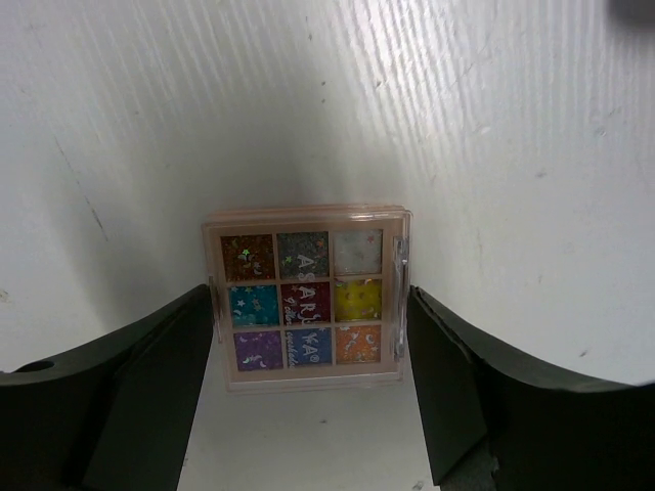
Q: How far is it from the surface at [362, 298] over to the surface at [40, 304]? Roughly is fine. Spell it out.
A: twelve centimetres
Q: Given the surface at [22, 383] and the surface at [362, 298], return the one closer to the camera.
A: the surface at [22, 383]
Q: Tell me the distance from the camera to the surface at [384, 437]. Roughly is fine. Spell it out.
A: eighteen centimetres
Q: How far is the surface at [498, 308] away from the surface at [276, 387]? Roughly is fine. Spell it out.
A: nine centimetres
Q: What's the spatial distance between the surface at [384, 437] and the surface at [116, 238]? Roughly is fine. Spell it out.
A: fourteen centimetres
